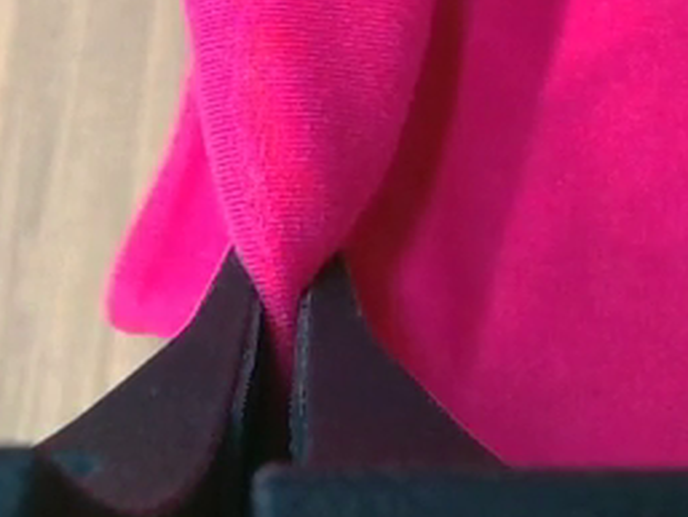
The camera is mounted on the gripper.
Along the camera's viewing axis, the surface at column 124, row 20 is 35 cm out.
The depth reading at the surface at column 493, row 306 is 17 cm.
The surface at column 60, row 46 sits 37 cm from the camera.
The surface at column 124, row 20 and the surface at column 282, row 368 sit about 27 cm from each other.
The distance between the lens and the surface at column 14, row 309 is 39 cm.
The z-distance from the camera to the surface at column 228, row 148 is 12 cm.
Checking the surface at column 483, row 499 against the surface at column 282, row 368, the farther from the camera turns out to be the surface at column 282, row 368.
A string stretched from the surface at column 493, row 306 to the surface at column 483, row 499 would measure 13 cm.
